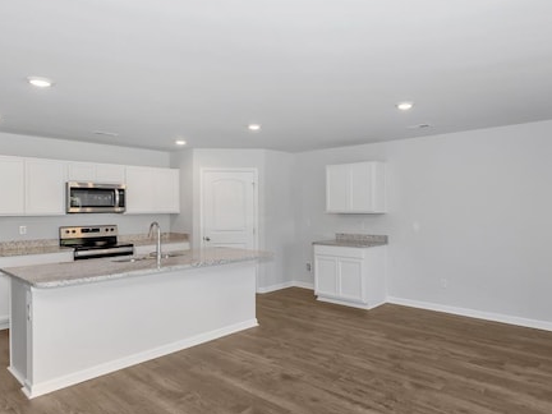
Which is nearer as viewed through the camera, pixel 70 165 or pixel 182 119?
pixel 182 119

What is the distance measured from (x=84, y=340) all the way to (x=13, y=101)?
219 cm

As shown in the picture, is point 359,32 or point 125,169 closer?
point 359,32

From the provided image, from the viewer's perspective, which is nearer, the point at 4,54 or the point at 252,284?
the point at 4,54

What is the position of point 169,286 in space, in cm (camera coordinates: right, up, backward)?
(-104, -80, -422)

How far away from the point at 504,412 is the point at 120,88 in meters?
3.74

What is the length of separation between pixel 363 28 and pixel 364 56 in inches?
16.4

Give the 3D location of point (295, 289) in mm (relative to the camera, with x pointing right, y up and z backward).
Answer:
(355, -1384, -6839)

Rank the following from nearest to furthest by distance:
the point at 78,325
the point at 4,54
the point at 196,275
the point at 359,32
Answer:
the point at 359,32 < the point at 4,54 < the point at 78,325 < the point at 196,275

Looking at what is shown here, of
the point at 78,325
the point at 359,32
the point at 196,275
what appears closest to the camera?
the point at 359,32

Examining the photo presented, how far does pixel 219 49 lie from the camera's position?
99.0 inches

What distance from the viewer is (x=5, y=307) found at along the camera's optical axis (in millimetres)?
5083

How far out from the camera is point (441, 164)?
524cm

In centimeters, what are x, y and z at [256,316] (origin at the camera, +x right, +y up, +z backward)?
(-23, -140, -527)

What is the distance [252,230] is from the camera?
6.66 meters

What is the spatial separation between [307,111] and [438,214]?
245 cm

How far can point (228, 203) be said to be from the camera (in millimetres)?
6635

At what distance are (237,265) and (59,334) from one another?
6.09 feet

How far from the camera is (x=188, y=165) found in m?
6.73

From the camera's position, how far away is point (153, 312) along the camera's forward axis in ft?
13.4

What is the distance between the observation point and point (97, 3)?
6.57 ft

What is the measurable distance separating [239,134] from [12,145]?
115 inches

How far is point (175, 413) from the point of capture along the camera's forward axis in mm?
2927
